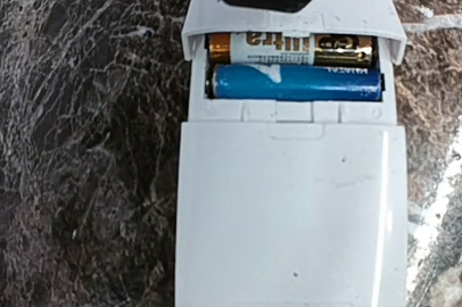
The length of the battery @ column 282, row 82 is about 4.3 cm.
From where the picture was taken, the battery @ column 282, row 82 is about 9.4 cm away.
